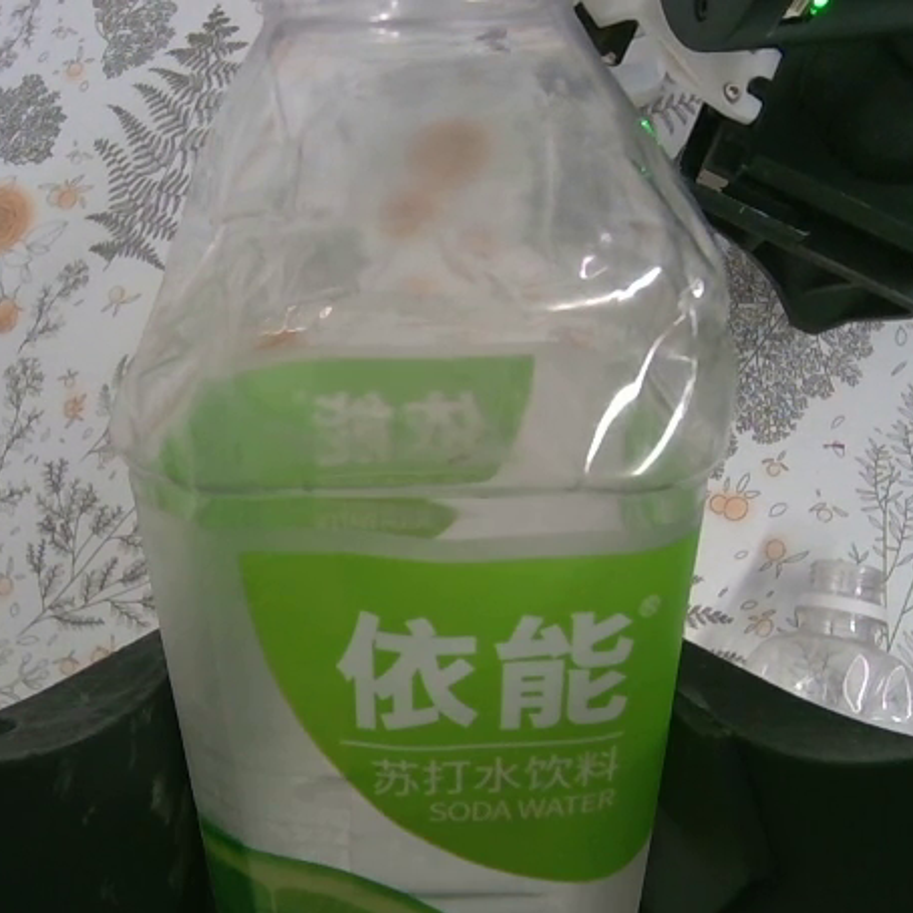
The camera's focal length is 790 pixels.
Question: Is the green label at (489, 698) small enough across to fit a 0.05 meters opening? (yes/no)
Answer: Yes.

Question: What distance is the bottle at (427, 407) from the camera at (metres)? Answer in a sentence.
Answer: It's 0.065 meters away.

